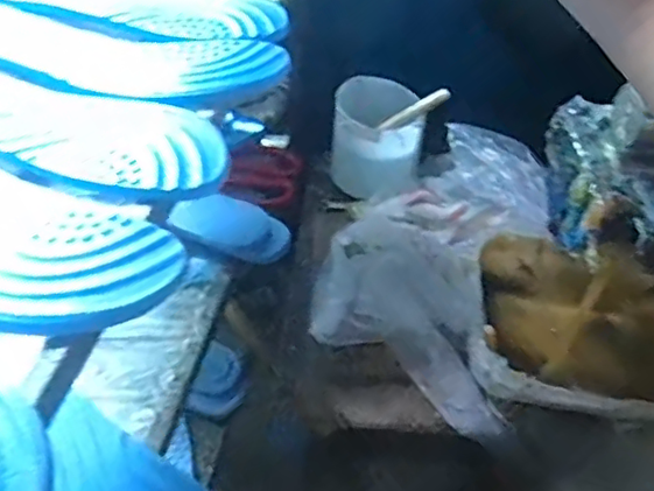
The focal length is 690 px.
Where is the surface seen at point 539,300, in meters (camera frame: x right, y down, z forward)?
(0.180, 0.045, 0.582)

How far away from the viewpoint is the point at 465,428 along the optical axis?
1.745 ft

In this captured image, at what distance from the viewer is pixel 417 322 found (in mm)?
542

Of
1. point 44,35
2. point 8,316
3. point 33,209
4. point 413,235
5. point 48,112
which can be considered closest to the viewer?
point 8,316

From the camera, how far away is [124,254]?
1.232 ft

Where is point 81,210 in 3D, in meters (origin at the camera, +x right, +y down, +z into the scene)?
(-0.140, -0.021, 0.395)

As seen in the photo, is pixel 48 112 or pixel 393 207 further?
pixel 393 207

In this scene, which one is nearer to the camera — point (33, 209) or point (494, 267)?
point (33, 209)

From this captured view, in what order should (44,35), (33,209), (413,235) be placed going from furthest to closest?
(413,235)
(44,35)
(33,209)

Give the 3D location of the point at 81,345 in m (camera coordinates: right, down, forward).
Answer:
(-0.120, 0.048, 0.346)

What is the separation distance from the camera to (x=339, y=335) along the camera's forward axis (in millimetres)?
571

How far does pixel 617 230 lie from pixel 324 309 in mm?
257

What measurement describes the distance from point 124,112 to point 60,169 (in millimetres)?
67

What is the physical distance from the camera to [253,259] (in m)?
0.629

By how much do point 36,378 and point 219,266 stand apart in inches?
11.98

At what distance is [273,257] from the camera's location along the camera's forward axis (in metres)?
0.639

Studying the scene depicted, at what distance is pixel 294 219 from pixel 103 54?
249 millimetres

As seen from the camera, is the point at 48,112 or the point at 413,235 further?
the point at 413,235

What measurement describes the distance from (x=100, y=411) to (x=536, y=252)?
1.213 ft

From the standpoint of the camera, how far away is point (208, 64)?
0.520m

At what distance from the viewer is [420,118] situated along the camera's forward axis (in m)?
0.654

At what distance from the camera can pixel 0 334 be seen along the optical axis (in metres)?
0.339

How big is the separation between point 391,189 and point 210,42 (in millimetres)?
233
